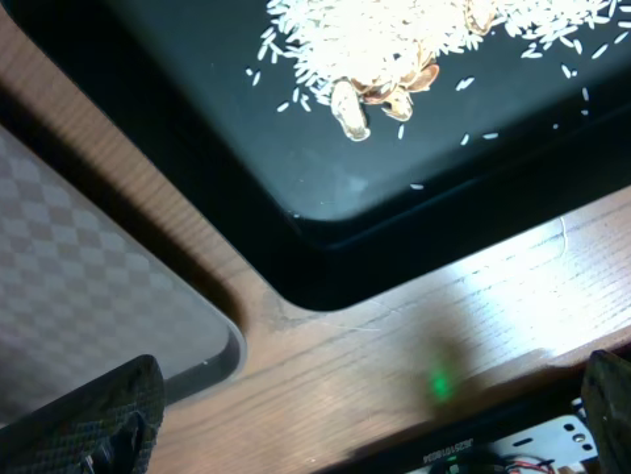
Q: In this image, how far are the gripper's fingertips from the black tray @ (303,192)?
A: Around 0.139m
